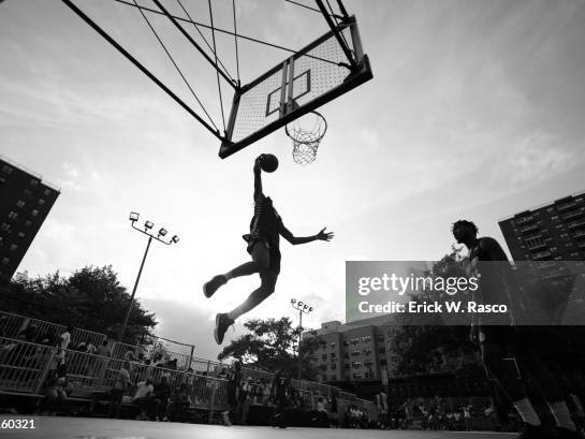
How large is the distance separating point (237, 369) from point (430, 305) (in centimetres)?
2242

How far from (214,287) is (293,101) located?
12.1ft

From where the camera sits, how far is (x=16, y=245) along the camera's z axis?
5669 cm

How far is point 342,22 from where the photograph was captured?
5.44 m

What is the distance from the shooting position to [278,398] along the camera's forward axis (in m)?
10.2

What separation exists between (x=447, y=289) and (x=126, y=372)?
2549 centimetres

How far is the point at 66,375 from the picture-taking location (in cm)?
736

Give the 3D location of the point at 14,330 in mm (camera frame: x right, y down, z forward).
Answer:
(-8769, 3476, 9946)

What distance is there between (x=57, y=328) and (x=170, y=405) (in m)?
6.24

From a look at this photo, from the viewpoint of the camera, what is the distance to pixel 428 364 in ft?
96.3

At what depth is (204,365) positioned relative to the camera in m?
11.6

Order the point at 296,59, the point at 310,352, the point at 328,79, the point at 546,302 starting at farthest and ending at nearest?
the point at 310,352 → the point at 546,302 → the point at 296,59 → the point at 328,79

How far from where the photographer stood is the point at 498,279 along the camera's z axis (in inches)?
126

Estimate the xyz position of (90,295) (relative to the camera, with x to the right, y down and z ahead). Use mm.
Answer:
(-22634, 8509, 35516)

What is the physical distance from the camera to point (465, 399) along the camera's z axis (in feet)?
73.3

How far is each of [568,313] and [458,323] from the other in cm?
1016

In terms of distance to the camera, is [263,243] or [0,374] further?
[0,374]

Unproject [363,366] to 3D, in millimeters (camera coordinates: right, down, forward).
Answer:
(15895, 33064, 72596)

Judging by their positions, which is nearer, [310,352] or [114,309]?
[114,309]

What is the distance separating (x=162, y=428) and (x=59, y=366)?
5437mm

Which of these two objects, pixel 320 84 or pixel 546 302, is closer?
pixel 320 84

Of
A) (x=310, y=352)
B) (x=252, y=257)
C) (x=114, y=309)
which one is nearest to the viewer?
(x=252, y=257)

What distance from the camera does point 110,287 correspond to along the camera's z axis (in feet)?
124
